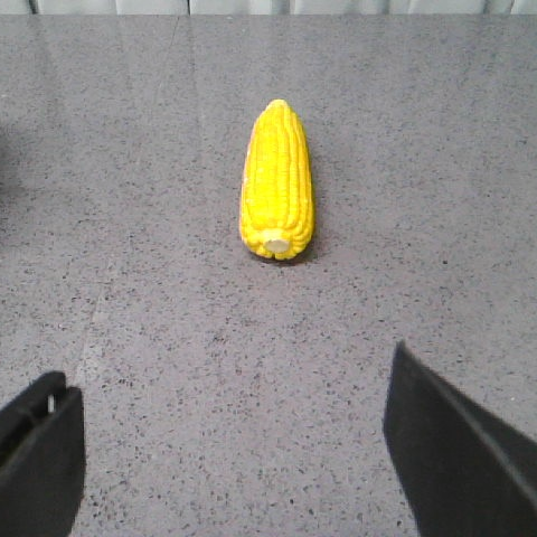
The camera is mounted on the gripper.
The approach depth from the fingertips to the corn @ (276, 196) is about 0.266 metres.
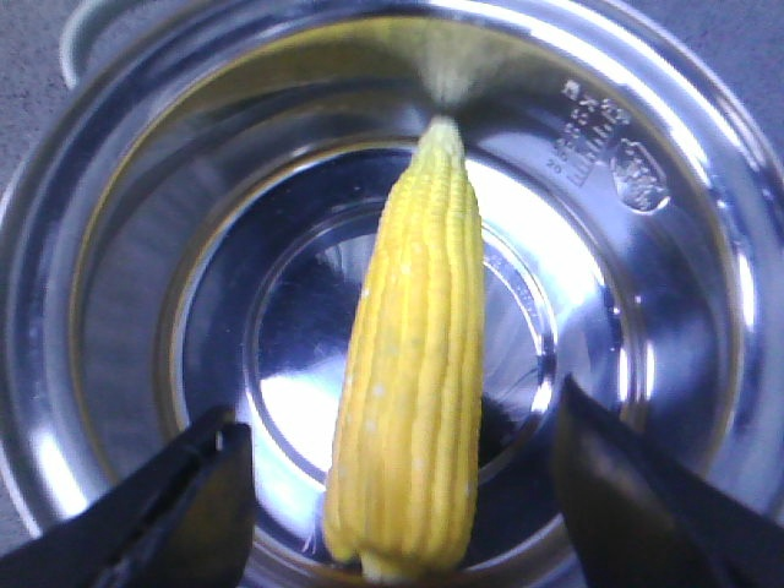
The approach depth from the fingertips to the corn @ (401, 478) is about 0.039 metres.
